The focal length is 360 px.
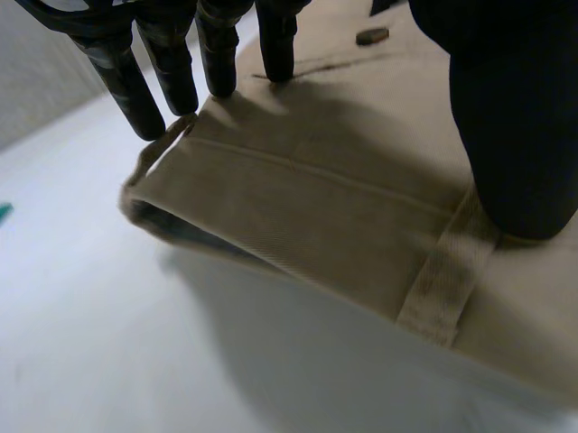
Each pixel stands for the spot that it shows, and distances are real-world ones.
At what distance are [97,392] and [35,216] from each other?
0.21 metres

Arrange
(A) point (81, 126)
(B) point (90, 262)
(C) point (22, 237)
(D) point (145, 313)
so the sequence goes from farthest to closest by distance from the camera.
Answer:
(A) point (81, 126), (C) point (22, 237), (B) point (90, 262), (D) point (145, 313)

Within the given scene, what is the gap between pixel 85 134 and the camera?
43.4 centimetres

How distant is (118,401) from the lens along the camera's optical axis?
140 mm

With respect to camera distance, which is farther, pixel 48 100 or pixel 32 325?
pixel 48 100

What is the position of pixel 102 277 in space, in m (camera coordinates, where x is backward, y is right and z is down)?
(-0.201, -0.107, 0.033)

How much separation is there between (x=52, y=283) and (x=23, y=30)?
1.607ft

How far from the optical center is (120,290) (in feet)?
0.62

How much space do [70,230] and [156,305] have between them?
0.416 ft

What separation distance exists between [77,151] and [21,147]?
0.632ft

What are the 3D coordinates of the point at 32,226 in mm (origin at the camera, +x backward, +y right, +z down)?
(-279, -205, 6)

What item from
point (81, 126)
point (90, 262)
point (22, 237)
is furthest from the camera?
point (81, 126)

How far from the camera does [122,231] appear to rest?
0.757ft

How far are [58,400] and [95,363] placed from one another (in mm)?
19

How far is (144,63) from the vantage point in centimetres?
60.6

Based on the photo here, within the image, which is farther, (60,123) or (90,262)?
(60,123)

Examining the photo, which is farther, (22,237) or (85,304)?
(22,237)

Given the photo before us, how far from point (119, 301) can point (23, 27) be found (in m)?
0.54

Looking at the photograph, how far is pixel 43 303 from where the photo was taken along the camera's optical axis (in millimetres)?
200

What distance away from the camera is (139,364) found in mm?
153

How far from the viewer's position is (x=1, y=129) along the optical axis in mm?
531

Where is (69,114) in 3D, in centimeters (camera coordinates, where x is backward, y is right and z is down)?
(-56.9, -35.6, -17.1)

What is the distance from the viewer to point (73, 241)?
24.2 cm
